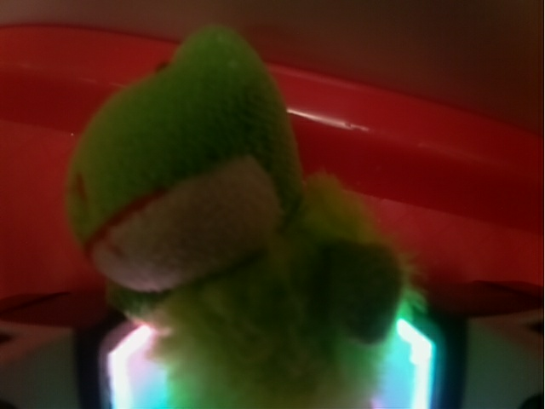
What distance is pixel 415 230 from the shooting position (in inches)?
2.86

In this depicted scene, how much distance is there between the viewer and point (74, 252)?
68 millimetres

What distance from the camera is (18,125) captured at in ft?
0.223

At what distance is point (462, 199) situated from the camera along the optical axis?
0.072 m

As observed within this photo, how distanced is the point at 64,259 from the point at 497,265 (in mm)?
116

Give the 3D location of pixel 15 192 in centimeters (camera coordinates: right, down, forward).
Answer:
(-6.4, -0.4, 6.9)

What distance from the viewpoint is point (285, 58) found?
0.256 ft

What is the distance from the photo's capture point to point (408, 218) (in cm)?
7.2

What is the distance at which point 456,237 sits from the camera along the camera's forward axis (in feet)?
0.239

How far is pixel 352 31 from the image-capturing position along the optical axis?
7.6 centimetres

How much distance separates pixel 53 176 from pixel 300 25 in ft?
0.255

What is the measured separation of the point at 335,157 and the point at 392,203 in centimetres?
1.9

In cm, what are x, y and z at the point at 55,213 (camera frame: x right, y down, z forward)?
(-5.2, 0.1, 6.8)

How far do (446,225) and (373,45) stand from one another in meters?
0.054
